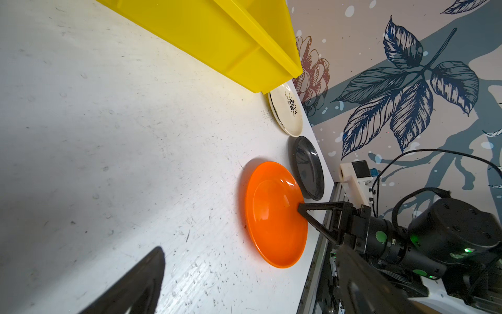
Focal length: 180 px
The left/right displacement of the dark plate at pixel 309,168 relative to the tool tip is 15.8 centimetres right.
The forward distance from the fingertips along the tool axis to the dark plate at pixel 309,168 is 32.4 centimetres.
